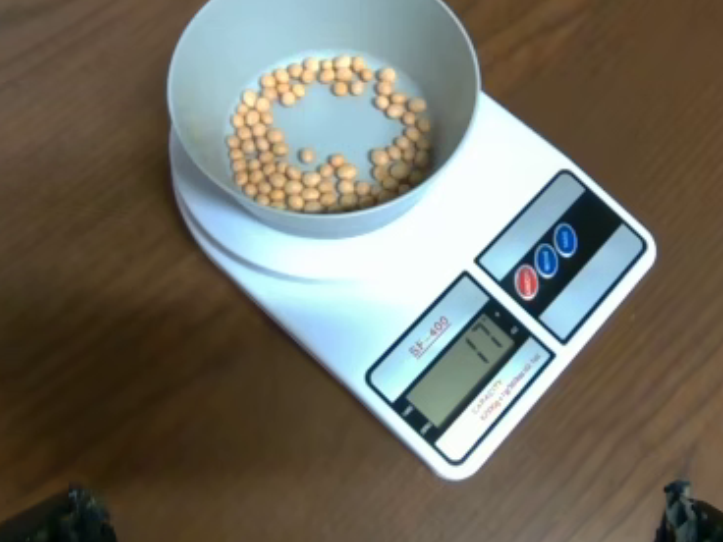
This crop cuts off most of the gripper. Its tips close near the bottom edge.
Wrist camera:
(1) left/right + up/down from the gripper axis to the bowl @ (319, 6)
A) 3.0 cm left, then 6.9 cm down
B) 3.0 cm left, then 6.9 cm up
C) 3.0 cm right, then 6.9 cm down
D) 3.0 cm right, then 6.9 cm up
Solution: B
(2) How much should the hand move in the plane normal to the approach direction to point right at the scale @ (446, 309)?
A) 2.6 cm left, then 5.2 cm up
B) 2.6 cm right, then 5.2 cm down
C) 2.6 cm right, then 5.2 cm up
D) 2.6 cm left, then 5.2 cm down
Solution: B
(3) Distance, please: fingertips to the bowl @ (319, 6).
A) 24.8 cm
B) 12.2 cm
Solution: A
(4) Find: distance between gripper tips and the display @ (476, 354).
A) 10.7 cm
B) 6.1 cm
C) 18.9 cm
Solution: C
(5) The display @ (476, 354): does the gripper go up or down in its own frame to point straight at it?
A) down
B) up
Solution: A
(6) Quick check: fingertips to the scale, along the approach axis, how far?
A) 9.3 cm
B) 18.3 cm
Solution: B
